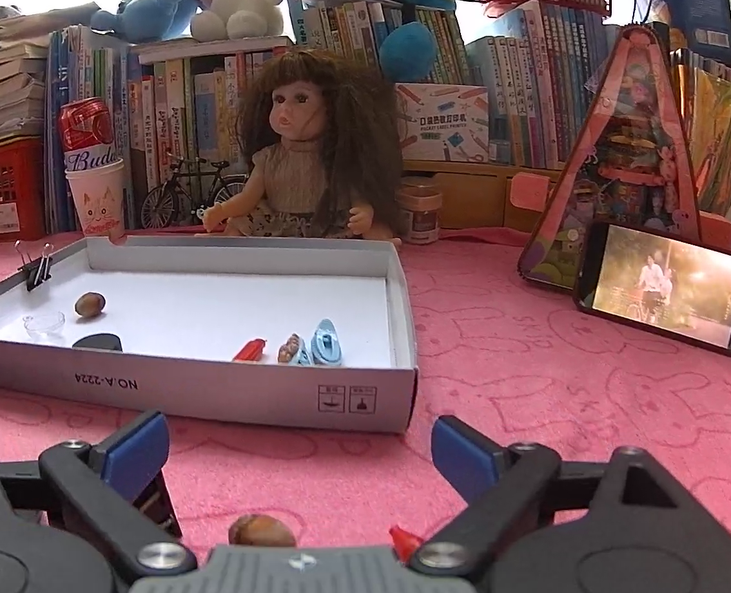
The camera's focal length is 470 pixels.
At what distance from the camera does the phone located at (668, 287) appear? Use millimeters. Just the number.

342

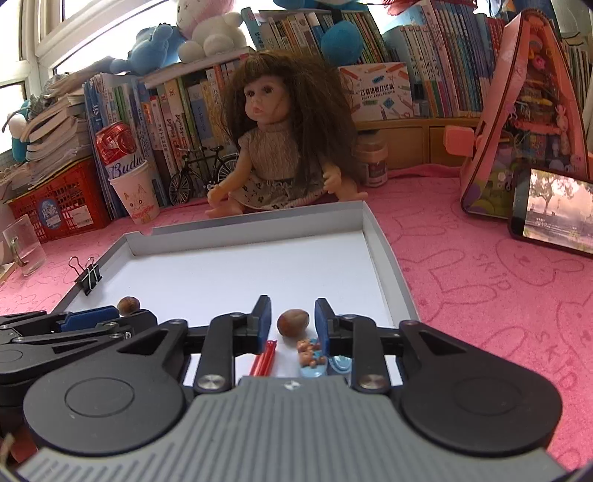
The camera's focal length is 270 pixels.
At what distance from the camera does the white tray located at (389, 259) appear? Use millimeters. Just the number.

196

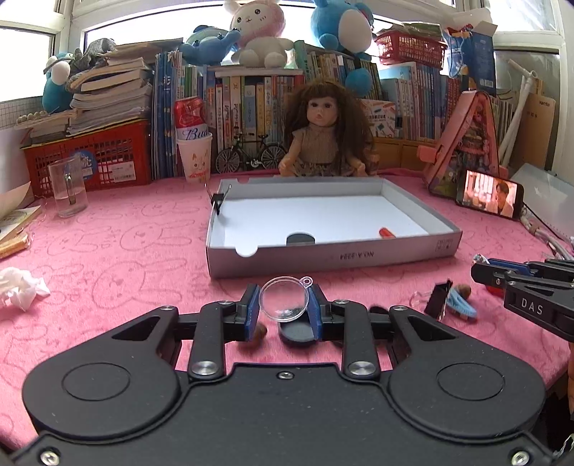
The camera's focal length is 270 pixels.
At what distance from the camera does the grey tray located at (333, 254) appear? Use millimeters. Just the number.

262

